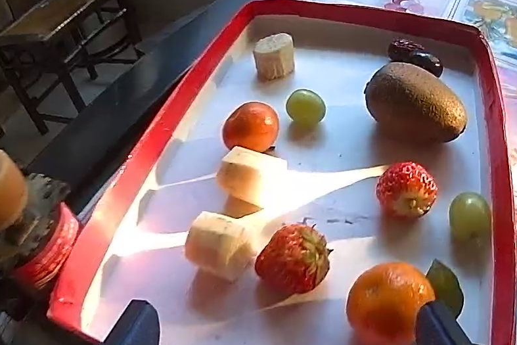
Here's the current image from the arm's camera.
Identify the smaller object in real life: the green grape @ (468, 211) or the brown kiwi.
green grape
Compared to the brown kiwi, which way vertically is the green grape in the image, down or up?
down
camera fixed. does the green grape move left or right to get centred horizontally?
left
